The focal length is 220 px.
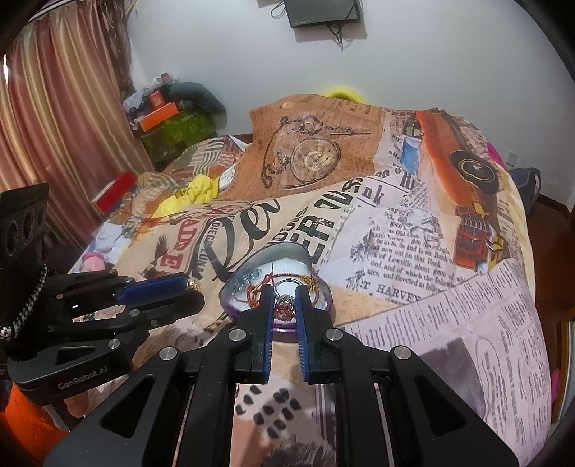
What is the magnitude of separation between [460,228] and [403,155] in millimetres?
283

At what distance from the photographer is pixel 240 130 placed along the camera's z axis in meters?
1.607

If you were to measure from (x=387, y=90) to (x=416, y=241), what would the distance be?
1223 mm

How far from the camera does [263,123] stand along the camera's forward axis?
59.1 centimetres

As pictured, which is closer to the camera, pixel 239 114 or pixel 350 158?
pixel 350 158

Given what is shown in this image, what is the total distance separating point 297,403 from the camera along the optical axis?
0.448 ft

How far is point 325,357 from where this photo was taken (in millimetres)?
71

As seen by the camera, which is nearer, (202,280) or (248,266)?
(248,266)

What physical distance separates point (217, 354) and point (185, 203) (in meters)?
0.546

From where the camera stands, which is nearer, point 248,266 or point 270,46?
point 248,266

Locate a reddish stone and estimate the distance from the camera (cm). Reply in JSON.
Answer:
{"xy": [285, 308], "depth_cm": 18.3}

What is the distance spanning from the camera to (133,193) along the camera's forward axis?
88.1 cm

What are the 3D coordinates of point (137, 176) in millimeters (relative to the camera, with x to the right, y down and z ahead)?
(-1187, -507, 1519)

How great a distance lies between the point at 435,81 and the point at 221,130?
1632 mm

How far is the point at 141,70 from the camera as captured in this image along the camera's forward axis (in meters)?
1.345

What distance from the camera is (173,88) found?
3.834ft

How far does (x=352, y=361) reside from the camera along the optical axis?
0.064m

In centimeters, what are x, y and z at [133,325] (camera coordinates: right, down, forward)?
(-8.2, 4.9, 9.8)
